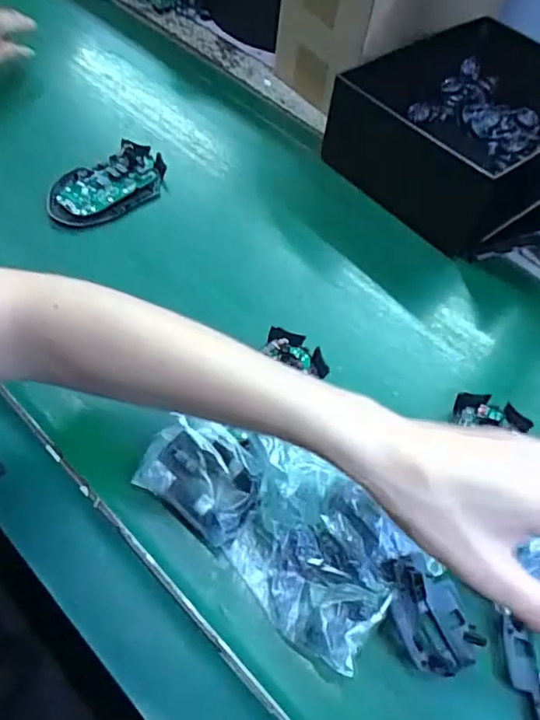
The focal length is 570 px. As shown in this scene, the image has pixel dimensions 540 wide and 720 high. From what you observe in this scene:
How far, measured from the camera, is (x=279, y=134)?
0.582 meters

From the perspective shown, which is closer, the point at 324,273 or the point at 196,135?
the point at 324,273

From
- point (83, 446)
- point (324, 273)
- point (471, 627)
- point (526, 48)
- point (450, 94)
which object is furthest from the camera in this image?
point (450, 94)

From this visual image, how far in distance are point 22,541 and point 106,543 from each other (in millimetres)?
51

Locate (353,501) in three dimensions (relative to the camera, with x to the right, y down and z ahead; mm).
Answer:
(53, 90, 362)

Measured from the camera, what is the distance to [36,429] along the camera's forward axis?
0.392 meters

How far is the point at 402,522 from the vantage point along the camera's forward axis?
251 millimetres

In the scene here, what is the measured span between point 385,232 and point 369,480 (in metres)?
0.320

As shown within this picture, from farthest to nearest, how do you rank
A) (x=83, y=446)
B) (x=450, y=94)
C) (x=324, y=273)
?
(x=450, y=94) > (x=324, y=273) > (x=83, y=446)

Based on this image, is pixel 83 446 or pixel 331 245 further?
pixel 331 245

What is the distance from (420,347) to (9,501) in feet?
1.056

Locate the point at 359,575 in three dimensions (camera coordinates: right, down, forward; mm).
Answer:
(55, 131, 345)

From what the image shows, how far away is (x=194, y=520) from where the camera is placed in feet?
1.164

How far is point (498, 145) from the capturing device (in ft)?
1.987

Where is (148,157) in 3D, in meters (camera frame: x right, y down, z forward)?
(-0.112, -0.187, 0.525)

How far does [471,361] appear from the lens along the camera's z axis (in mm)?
465

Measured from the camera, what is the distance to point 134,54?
24.61 inches

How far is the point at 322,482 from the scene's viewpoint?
1.190 feet

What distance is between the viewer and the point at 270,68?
24.96 inches

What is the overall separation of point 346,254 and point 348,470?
291 mm

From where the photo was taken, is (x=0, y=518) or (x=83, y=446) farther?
(x=83, y=446)

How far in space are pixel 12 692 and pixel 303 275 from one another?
0.401 metres

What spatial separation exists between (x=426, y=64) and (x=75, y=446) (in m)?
0.523
